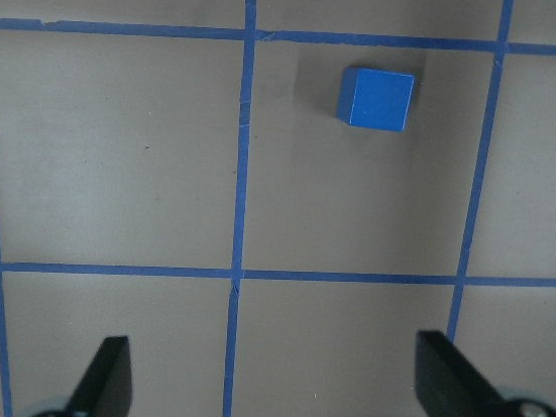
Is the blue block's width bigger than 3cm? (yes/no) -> Yes
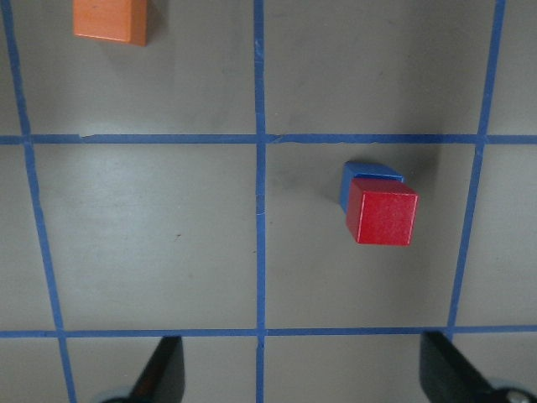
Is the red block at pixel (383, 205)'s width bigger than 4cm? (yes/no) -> Yes
